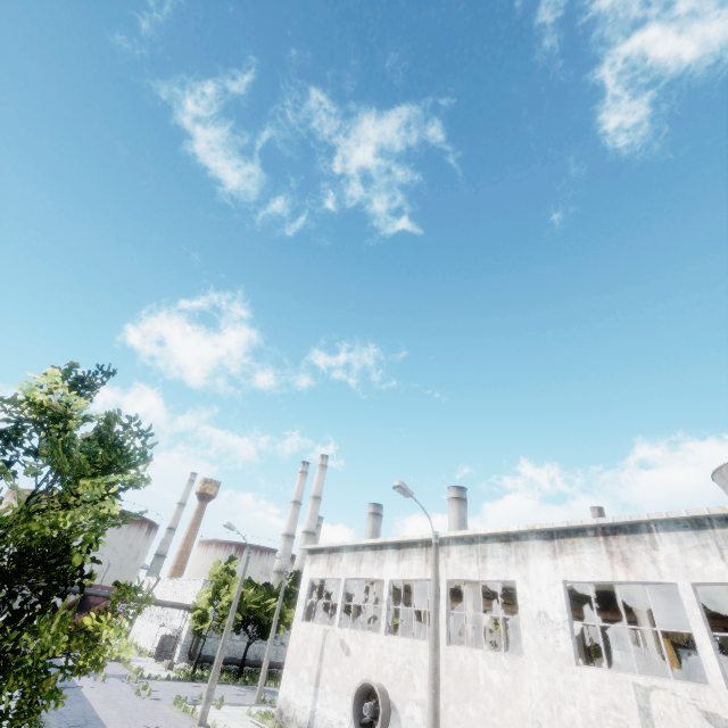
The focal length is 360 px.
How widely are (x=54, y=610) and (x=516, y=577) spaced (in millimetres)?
16197

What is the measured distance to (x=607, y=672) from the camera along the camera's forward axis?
40.0 feet

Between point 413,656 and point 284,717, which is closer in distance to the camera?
point 413,656

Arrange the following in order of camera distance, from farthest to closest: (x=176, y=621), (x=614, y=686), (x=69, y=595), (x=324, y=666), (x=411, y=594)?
1. (x=69, y=595)
2. (x=176, y=621)
3. (x=411, y=594)
4. (x=324, y=666)
5. (x=614, y=686)

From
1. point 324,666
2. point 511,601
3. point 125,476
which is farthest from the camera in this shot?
point 511,601

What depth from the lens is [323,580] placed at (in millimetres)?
27578

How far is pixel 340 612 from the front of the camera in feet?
73.8

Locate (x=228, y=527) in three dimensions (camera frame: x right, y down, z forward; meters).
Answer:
(-9.45, 11.34, 25.30)

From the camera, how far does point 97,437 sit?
299 inches

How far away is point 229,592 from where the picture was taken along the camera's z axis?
123ft

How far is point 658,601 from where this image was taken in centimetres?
2536

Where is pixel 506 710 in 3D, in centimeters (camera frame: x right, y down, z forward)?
(541, 1313, 1380)

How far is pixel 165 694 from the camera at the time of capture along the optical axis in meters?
26.1

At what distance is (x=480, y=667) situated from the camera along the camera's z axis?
1516cm

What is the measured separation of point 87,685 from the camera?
24969mm

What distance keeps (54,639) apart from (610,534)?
16.7 metres

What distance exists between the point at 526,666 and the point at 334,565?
1374 cm

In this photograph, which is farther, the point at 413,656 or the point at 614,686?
the point at 413,656

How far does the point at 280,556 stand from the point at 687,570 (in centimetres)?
3107

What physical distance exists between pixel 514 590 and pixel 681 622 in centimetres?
1160

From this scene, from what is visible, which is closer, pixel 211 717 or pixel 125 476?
pixel 125 476

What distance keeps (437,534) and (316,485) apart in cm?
5903

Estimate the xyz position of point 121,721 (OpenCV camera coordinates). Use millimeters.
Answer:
(-12739, 18766, 19094)
